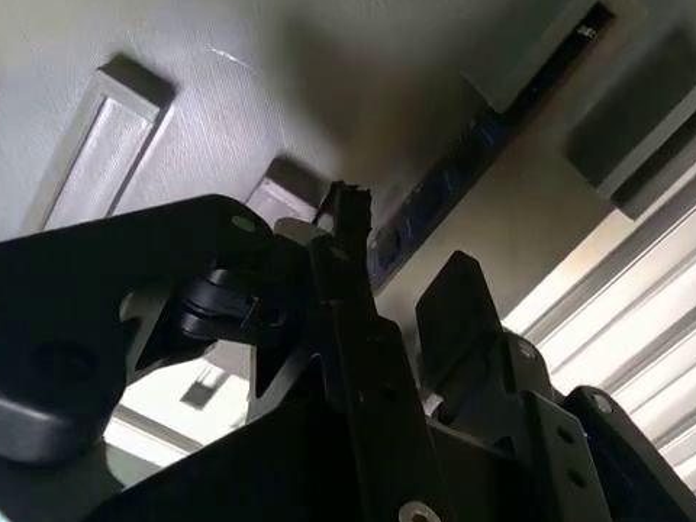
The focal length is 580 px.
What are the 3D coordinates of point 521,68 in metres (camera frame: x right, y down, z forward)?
(0.039, -0.043, 0.127)

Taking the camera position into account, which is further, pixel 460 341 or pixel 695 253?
pixel 695 253

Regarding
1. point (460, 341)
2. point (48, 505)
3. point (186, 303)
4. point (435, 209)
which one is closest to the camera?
point (48, 505)

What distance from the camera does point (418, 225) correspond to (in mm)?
152

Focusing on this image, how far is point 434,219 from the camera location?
14.6 centimetres

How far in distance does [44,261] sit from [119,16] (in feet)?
0.28

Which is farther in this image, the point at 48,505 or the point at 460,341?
the point at 460,341

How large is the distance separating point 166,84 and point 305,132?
0.04 metres

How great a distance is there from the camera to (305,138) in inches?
6.13

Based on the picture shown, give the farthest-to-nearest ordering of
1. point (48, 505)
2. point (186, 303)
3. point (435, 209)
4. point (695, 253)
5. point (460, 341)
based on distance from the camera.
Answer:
point (695, 253) > point (435, 209) > point (460, 341) > point (186, 303) > point (48, 505)

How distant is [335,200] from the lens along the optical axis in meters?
0.14

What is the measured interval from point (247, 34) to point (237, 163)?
34mm

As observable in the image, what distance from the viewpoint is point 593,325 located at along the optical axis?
194 millimetres

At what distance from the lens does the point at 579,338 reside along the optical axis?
0.20 meters

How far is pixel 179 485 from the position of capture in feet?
0.21

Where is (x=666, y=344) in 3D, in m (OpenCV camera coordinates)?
(0.114, 0.030, 0.198)

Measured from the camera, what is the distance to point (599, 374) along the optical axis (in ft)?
0.67

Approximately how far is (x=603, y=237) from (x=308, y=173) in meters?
0.10

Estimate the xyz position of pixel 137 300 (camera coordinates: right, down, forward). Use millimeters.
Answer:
(-31, 6, 85)

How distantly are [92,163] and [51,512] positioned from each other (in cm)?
11.4

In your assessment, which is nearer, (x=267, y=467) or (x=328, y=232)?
(x=267, y=467)

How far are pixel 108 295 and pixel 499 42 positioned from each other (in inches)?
4.41

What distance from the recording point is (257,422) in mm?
76
